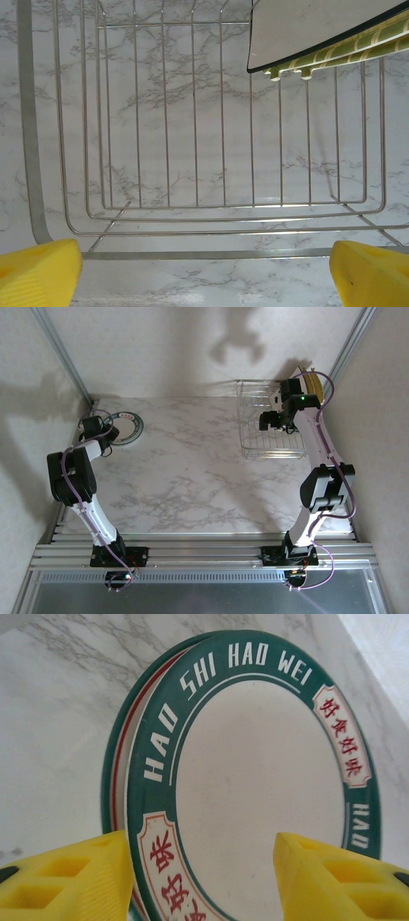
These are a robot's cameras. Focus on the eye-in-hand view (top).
If we only count the gripper's forward direction, how far is the yellow patterned square plate near 358,48 from the fingertips? I need it in metres. Digits only.
0.132
Lining up with the yellow patterned square plate near 358,48 — what's the left/right and up/down move for the gripper? I need it in metres.
0.112 to the right, then 0.067 up
How far must the arm move sideways so the gripper is aligned with the white square plate near 300,33? I need it in metres.
0.076 to the right
what's the forward distance to the white square plate near 300,33 from the fingertips along the gripper's axis
I need it in metres. Digits only.
0.158
Hand frame: the white square plate near 300,33's up/down offset from the tool axis? I need it in metres.
0.078 up
